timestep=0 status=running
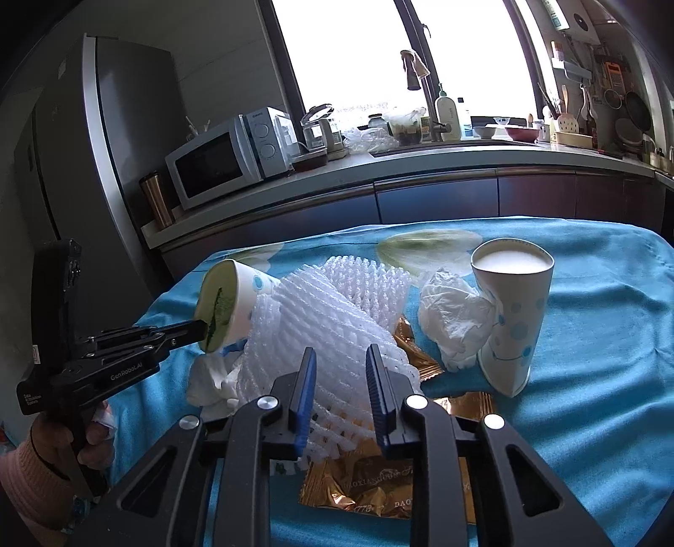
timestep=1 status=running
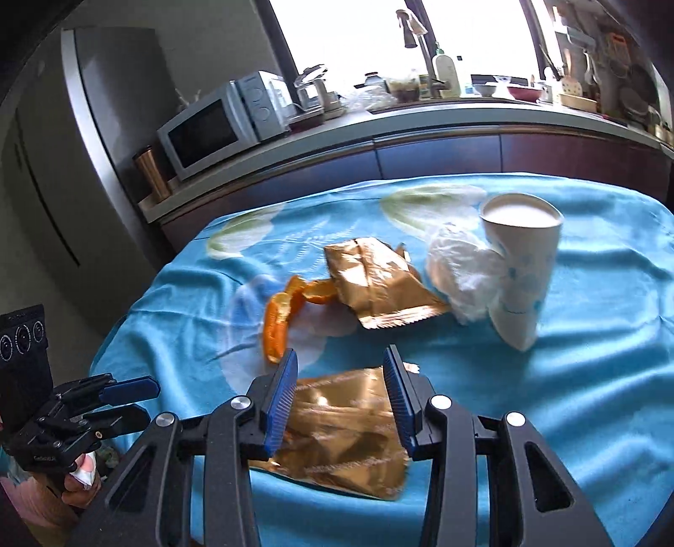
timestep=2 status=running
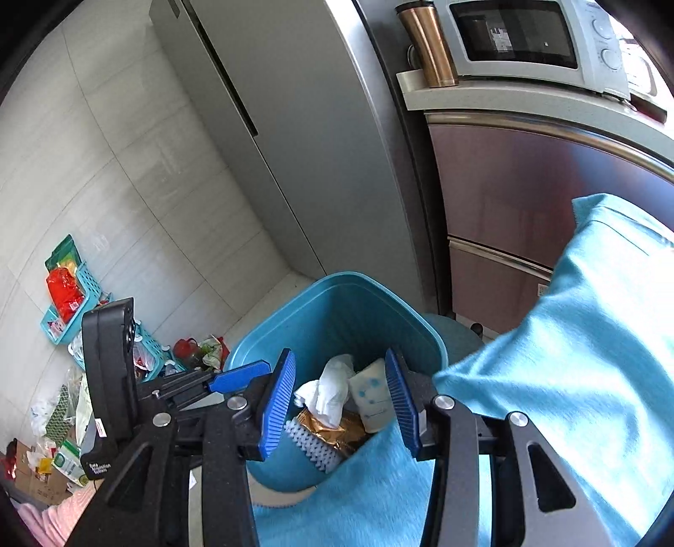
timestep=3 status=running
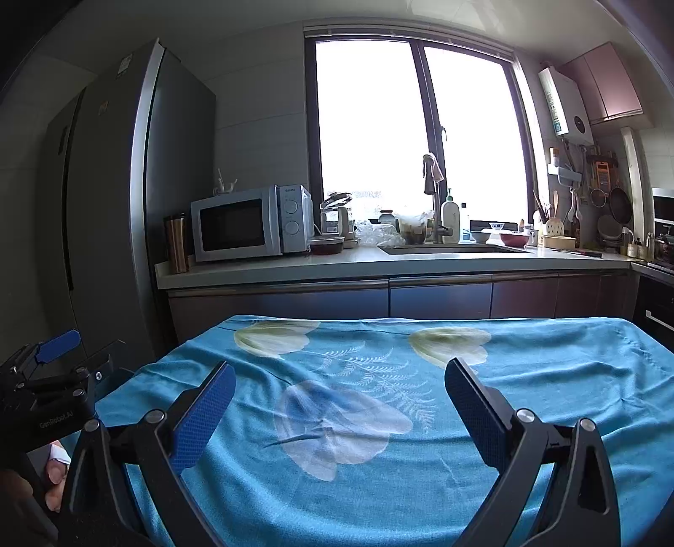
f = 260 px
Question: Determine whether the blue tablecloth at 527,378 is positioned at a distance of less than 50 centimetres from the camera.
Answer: yes

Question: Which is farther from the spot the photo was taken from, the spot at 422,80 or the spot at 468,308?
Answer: the spot at 422,80

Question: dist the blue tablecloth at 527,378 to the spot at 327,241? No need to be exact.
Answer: 80 centimetres

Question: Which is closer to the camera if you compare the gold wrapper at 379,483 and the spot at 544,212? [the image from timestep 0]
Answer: the gold wrapper at 379,483

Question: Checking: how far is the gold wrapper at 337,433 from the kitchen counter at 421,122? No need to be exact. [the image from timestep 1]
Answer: 64 centimetres

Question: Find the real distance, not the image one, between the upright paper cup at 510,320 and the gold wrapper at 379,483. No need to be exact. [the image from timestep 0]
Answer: 11 centimetres

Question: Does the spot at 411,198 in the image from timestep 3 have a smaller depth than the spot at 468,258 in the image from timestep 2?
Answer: no

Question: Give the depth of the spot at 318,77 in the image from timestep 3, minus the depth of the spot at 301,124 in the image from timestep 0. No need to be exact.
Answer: 18 centimetres

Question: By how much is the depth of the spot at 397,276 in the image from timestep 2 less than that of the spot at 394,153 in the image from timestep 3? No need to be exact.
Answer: 49 centimetres

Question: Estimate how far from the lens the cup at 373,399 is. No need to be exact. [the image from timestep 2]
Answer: 29 centimetres

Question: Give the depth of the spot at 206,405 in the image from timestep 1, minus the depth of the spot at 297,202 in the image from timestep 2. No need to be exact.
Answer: -69 centimetres

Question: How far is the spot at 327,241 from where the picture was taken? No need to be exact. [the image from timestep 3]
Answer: 94 centimetres

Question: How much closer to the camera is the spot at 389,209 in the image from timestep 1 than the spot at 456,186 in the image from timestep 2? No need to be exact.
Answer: 19 centimetres

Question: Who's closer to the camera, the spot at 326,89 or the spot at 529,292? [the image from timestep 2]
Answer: the spot at 326,89

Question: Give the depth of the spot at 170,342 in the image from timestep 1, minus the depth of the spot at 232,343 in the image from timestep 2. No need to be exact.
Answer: -111 centimetres

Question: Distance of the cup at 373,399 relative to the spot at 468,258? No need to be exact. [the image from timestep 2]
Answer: 49 centimetres

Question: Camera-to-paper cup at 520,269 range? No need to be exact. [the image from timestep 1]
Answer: 11 centimetres

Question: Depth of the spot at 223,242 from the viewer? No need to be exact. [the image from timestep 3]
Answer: 90 centimetres

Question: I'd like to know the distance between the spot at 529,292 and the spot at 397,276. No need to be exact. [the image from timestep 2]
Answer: 39 centimetres

